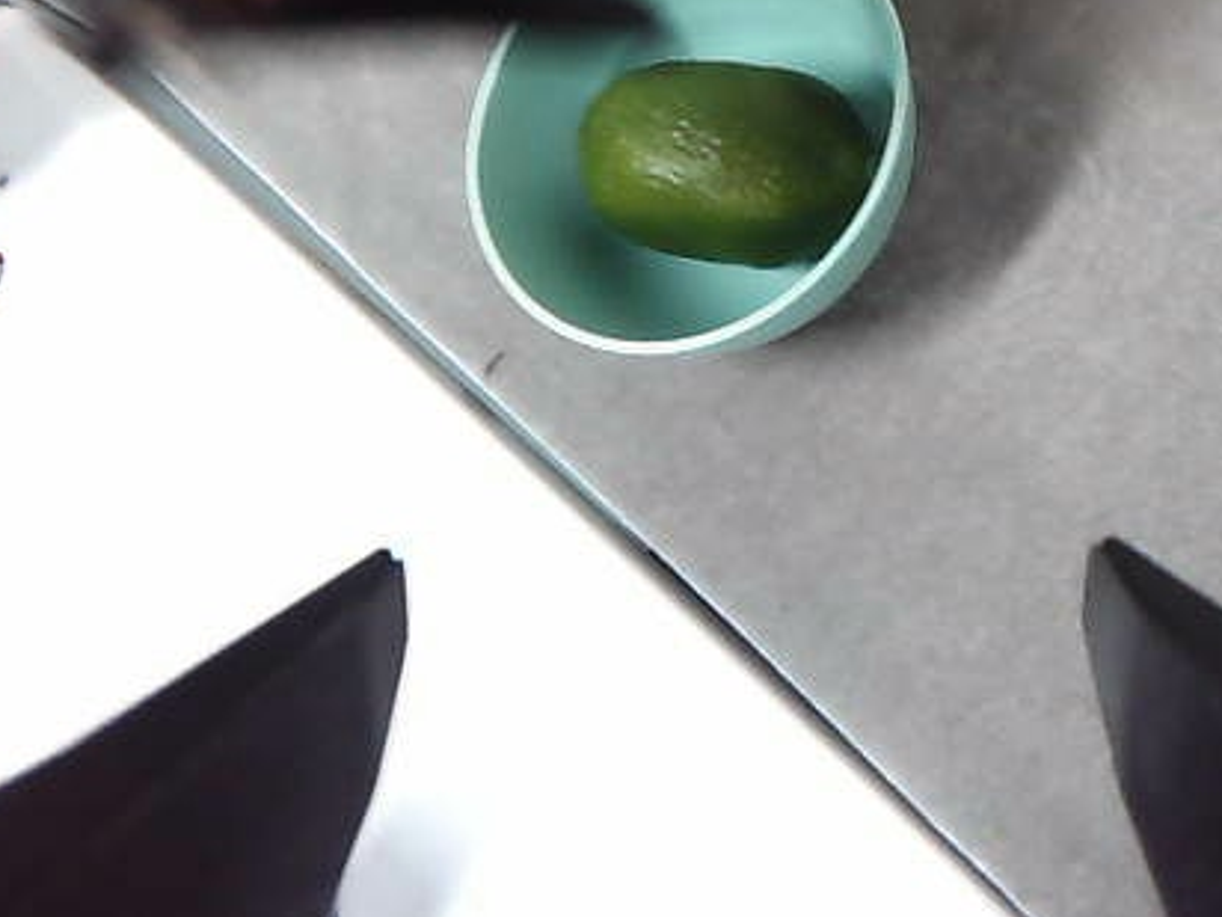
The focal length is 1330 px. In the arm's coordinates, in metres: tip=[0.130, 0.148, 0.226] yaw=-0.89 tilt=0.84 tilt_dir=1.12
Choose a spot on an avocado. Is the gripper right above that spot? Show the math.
Avocado: pixel (728, 161)
Spot straight below the gripper: (1143, 710)
Offset right in the image ≈ -0.079 m
Offset up in the image ≈ 0.126 m
Image right, in the arm's axes = (cos(yaw), sin(yaw)) = (cos(-0.89), sin(-0.89)) = (0.629, -0.777)
Image up, in the arm's axes = (-sin(yaw), cos(yaw)) = (0.777, 0.629)
Move = offset right × image right + offset up × image up = -0.079 × (0.629, -0.777) + 0.126 × (0.777, 0.629) = (0.048, 0.141) m
New position = tip + move = (0.130, 0.148) + (0.048, 0.141) = (0.178, 0.289) m
Distance to move = √(0.048² + 0.141²) = 0.149 m
Lined up (within 0.02 m)? 0.149 ≥ 0.02, so no
